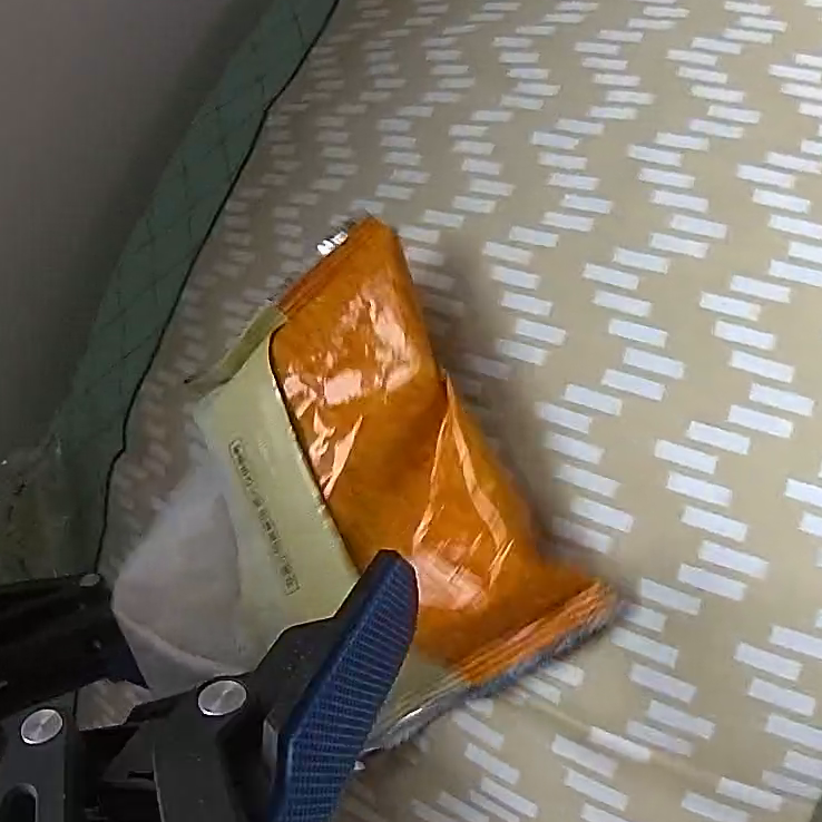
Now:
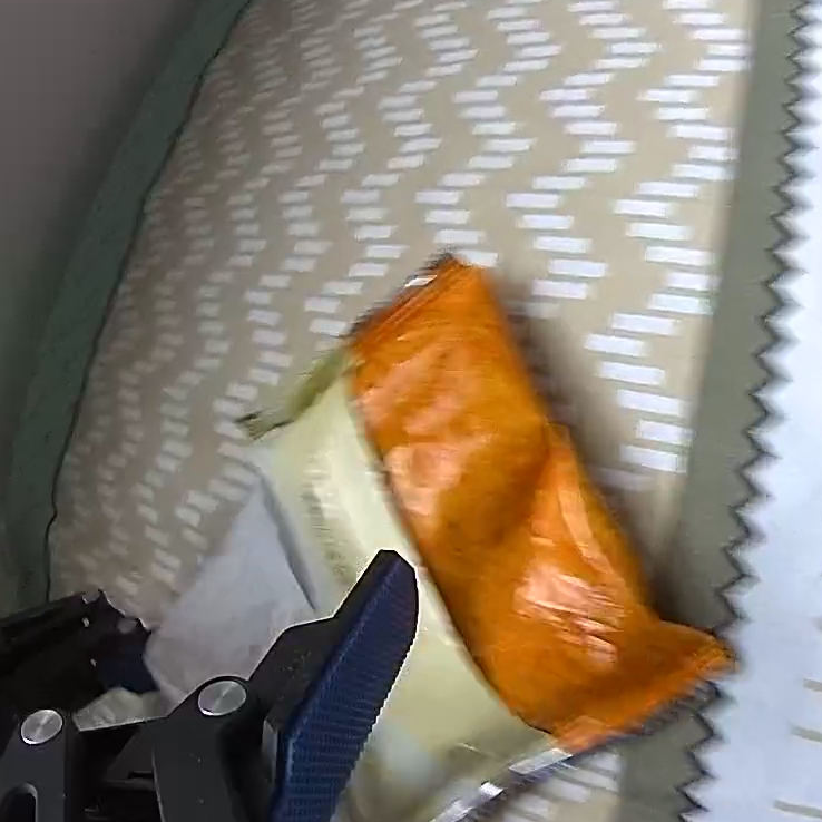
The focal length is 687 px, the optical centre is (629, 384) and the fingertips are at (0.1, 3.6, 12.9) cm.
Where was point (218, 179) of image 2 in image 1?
[365, 101]
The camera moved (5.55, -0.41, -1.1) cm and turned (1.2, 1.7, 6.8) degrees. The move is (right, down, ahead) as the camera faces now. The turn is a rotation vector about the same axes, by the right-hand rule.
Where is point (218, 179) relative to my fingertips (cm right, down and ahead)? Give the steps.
Match in image 1: (365, 101)
Lens distortion: too large to triangulate
Estimated depth ~ 25.2 cm
Right of the camera ~ -18.0 cm
Down from the camera ~ -9.0 cm
From the fingertips = (right, down, depth) - fingertips = (-18.0, -9.0, 25.2) - (0.1, 3.6, 12.9) = (-18.1, -12.6, 12.3) cm
Is that point where the fingertips would close? no
